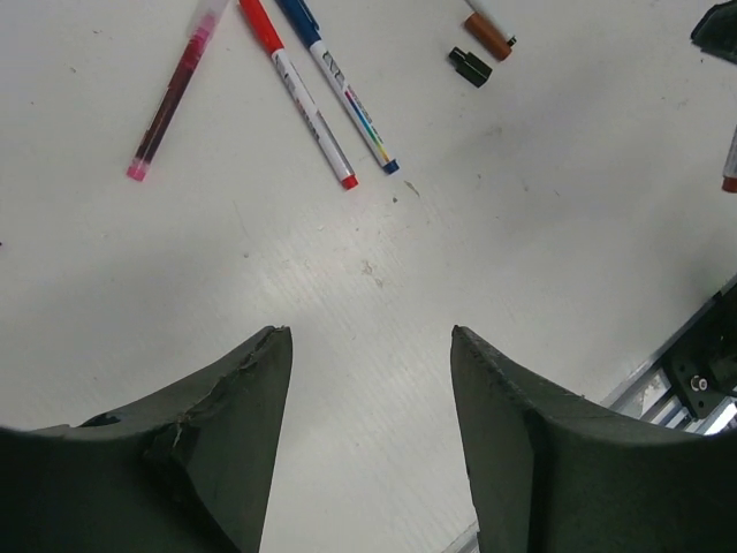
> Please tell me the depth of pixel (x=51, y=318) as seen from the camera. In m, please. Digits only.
0.254
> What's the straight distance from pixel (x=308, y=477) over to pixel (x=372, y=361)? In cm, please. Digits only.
8.7
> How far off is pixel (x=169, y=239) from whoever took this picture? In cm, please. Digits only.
27.5
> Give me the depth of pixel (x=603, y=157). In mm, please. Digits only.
383
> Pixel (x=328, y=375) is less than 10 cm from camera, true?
No.
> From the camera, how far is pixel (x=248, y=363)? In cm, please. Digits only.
10.6
